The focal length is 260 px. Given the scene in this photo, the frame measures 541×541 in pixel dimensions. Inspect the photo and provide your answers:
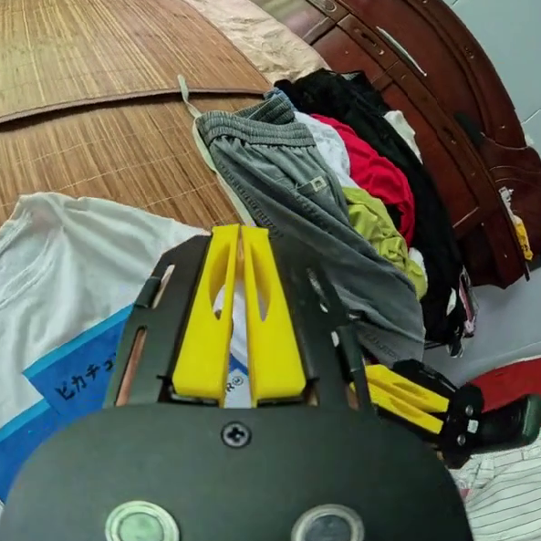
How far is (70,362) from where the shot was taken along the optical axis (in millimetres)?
293

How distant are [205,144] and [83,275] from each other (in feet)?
1.342

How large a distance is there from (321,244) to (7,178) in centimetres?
63.7

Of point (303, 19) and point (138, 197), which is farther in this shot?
point (303, 19)

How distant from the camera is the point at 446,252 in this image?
2.895 feet

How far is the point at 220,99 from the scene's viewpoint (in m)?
0.660

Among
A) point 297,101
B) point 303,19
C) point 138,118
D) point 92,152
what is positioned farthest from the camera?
point 303,19

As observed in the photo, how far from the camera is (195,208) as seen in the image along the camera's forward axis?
0.504 meters

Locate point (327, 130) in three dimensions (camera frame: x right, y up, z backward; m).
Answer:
(0.200, 0.446, -0.759)

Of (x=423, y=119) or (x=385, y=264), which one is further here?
(x=423, y=119)

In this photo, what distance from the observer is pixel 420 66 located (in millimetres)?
1032

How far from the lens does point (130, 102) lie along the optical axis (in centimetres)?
47.0

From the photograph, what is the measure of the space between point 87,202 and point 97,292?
150mm

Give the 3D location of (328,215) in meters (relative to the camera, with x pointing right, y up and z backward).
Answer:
(0.128, 0.115, -0.545)

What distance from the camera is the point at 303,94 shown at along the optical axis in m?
0.822

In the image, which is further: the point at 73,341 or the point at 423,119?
the point at 423,119

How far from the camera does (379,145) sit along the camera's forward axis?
835 millimetres

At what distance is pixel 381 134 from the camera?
86.4 centimetres

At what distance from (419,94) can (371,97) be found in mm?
316

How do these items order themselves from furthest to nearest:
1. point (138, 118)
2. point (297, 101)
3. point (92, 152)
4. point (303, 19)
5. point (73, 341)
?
point (303, 19), point (297, 101), point (138, 118), point (92, 152), point (73, 341)

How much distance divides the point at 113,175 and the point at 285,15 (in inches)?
63.46

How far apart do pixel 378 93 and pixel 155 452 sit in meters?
1.538

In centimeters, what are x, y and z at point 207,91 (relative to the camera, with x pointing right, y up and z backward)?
(-17.3, 52.0, -62.4)
